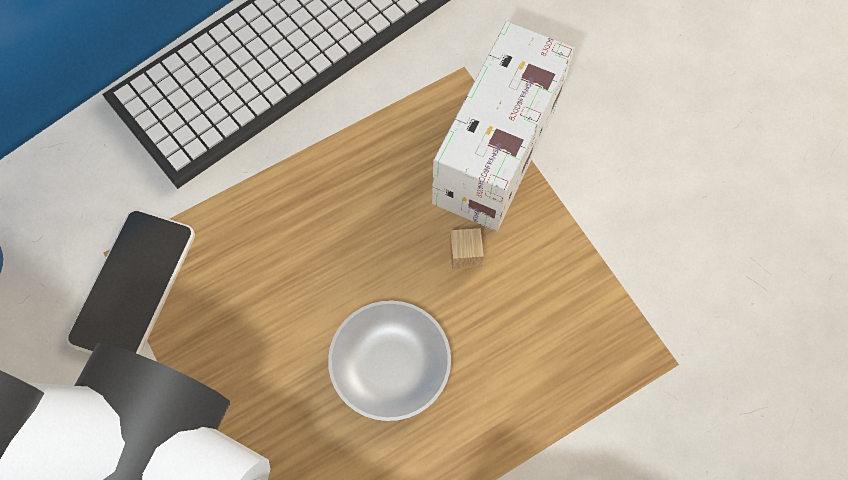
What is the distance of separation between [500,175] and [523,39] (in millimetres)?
141

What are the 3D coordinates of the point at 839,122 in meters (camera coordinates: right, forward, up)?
(0.417, 0.887, 0.118)

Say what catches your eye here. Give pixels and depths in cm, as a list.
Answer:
- bowl [389, 360]: 78.9 cm
- keyboard [250, 74]: 88.5 cm

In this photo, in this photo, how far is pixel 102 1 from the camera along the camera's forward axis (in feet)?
2.92

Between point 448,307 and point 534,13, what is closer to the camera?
point 448,307

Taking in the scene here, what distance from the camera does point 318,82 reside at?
886 millimetres

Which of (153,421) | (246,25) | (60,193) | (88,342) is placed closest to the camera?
(153,421)

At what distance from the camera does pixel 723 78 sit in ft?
2.97

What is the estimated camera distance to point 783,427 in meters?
0.77

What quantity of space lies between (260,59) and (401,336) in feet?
1.05

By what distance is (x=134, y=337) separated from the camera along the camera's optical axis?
0.79 metres

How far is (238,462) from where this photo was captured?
0.44m

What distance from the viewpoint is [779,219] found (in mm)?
847

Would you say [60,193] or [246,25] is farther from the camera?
[246,25]

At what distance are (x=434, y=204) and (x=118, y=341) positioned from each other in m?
0.32

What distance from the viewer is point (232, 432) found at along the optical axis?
0.77 meters

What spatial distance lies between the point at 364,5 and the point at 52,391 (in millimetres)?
598

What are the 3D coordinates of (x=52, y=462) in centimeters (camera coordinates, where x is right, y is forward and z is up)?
(-17.0, 40.4, -10.2)
